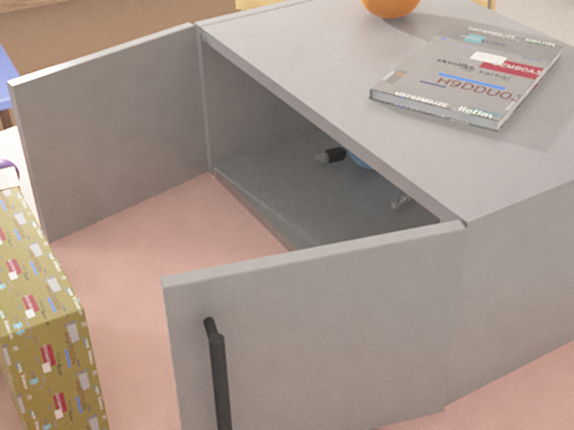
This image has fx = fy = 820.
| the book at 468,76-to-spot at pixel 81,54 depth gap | 100 inches |
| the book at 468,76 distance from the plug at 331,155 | 11 inches |
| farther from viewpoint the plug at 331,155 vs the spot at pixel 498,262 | The plug at 331,155 |
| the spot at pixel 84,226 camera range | 38 inches |
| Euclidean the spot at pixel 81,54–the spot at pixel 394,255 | 117 inches |
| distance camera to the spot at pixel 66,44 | 135 inches |
